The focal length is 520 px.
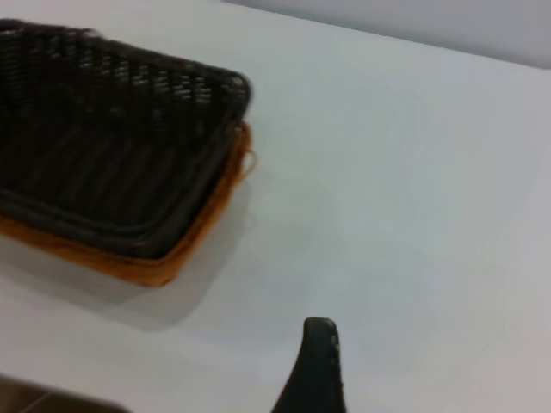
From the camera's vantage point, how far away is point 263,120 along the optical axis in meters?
0.658

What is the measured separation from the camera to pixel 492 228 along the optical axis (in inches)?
22.63

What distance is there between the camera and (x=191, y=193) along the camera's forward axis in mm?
425

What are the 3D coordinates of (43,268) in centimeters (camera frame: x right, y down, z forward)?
(-22.7, 5.8, 52.6)

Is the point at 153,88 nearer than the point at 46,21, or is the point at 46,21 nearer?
the point at 153,88

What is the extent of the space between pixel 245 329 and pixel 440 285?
0.202m

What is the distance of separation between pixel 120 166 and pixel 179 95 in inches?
4.29

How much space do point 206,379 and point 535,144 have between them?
1.587 feet

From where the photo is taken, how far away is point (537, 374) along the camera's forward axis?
1.594ft

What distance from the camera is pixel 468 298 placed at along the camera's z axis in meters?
0.526

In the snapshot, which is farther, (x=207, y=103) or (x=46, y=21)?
(x=46, y=21)

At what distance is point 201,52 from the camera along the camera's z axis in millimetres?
731

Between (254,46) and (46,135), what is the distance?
309 millimetres

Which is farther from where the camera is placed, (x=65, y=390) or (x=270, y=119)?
(x=270, y=119)

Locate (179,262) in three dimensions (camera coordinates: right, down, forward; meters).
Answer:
(-0.078, 0.045, 0.448)

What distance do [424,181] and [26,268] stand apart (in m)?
0.439

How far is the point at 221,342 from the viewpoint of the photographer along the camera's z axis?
1.608ft

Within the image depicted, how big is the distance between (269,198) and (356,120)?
0.544ft

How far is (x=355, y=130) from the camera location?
2.137 ft

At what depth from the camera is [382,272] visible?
0.538 m

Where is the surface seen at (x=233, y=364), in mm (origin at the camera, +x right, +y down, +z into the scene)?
(-34, 140, 480)
